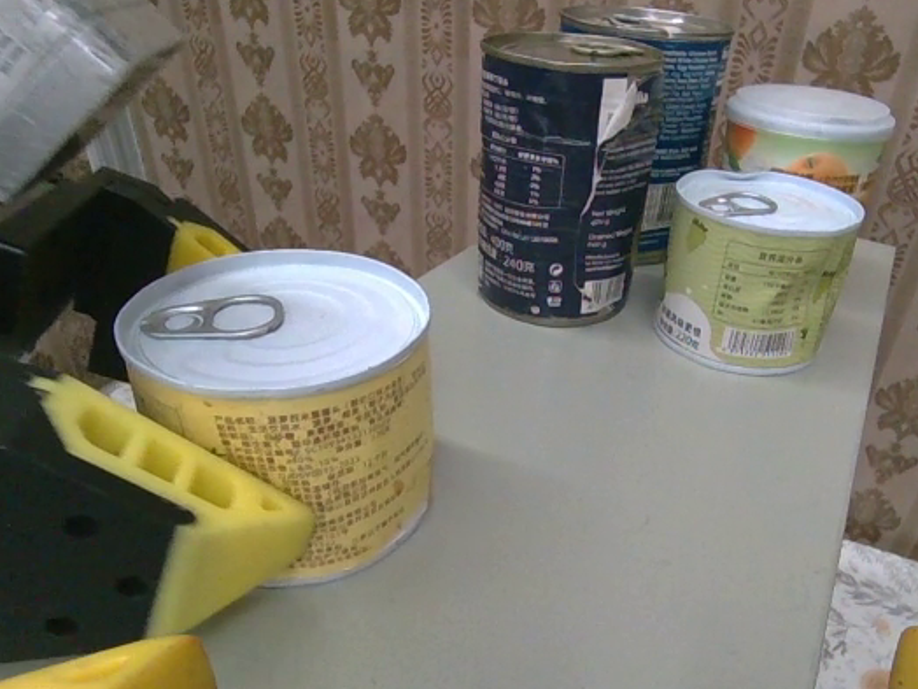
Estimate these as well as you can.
Question: If this photo were rotated 90 degrees clockwise, would the blue can near (692,41) be below or above the yellow can near (281,360)?
Answer: below

Question: If you set aside whichever of the yellow can near (281,360) and the green-labelled can near (762,242) is farther from the camera, is the green-labelled can near (762,242) what remains?
Answer: no

Question: Using pixel coordinates with the origin at the top-left corner, does the yellow can near (281,360) have a smaller x value than the blue can near (692,41)?
Answer: yes

Question: In a depth map from this camera where larger values mean farther, would the yellow can near (281,360) have a larger value than the blue can near (692,41)?
Answer: no

